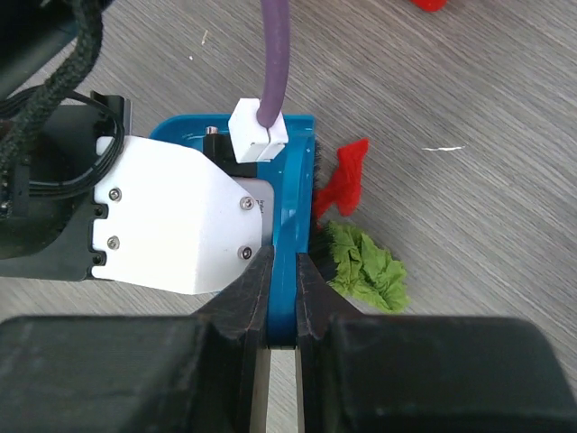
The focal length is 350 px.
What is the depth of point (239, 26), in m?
0.251
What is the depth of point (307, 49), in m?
0.242
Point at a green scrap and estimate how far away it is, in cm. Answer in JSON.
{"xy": [370, 277], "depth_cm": 22.9}
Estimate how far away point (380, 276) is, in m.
0.227
